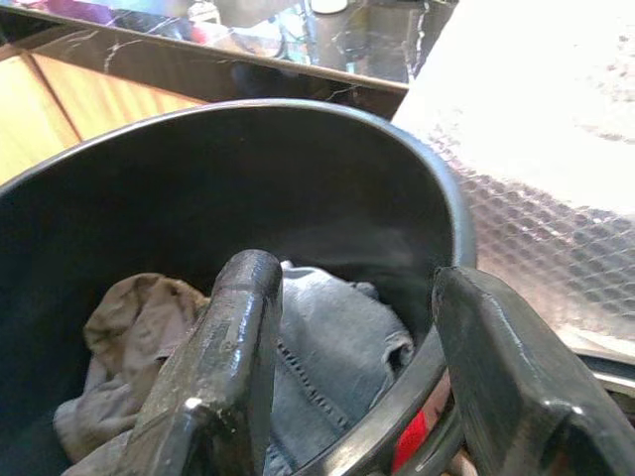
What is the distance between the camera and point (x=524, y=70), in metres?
About 0.225 metres.
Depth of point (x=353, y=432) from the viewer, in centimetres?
Looks like 11.4 centimetres.
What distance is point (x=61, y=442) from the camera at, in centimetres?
29.7 centimetres or so.
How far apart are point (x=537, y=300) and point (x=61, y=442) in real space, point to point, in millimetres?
About 354 millimetres, straight-line.
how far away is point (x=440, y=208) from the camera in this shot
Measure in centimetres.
Its depth is about 20.6 centimetres.
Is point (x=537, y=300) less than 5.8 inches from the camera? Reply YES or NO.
NO
